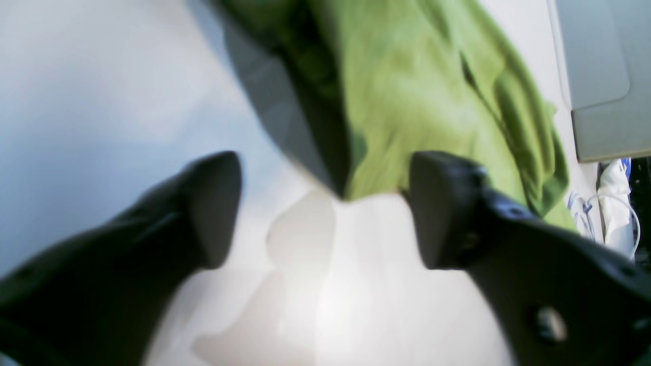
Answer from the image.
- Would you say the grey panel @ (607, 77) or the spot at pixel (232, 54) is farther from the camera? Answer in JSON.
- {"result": "grey panel @ (607, 77)"}
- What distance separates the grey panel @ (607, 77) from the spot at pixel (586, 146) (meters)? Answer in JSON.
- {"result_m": 0.132}
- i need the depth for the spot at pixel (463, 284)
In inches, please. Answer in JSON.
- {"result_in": 8.7}
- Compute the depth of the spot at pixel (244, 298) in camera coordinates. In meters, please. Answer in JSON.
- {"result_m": 0.115}
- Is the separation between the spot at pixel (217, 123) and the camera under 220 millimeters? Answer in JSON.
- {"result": true}
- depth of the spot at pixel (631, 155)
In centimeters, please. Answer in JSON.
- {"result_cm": 48.5}
